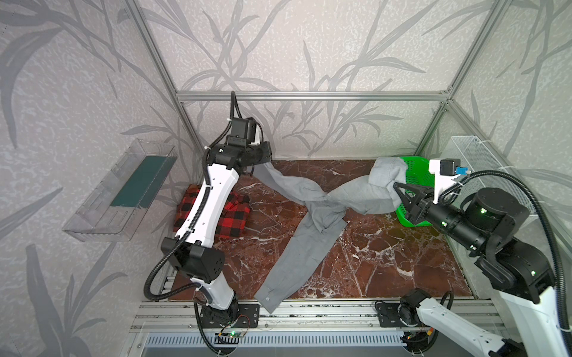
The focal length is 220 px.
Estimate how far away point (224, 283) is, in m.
0.60
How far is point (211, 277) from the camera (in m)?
0.48
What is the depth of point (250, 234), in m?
0.96
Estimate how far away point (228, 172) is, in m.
0.50
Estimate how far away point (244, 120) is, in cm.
56.2
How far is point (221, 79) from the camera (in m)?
0.93
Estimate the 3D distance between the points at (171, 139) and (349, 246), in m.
0.91
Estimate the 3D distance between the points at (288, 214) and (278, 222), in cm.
6.4
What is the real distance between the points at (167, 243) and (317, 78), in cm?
82.4
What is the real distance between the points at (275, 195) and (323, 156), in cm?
39.2
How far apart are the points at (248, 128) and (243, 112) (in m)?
0.53
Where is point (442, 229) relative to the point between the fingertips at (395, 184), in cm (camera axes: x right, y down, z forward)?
5.3, 9.0, -10.1
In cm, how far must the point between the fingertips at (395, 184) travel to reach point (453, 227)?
15.8
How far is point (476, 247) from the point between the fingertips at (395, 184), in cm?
20.4
